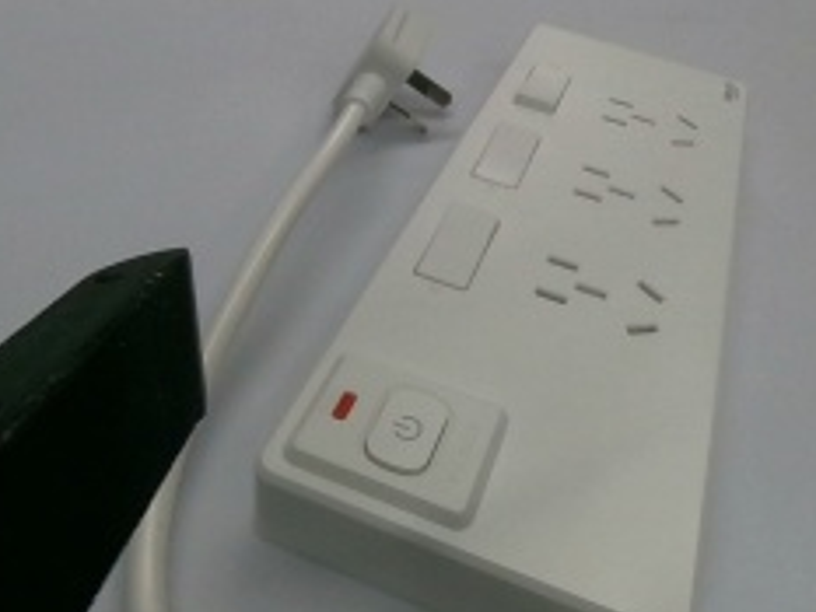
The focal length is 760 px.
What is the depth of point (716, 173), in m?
0.239
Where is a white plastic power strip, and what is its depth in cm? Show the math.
Position in the image: (534, 340)
Edges: (357, 304), (721, 359)
Apparent span = √((721 − 357)² + (359 − 304)²) = 368 px
Physical span ≈ 8.7 cm
Distance = focal length × physical span ÷ apparent span = 760 × 8.7 ÷ 368 = 18.0 cm
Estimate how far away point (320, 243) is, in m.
0.227
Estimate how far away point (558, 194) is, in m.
0.219
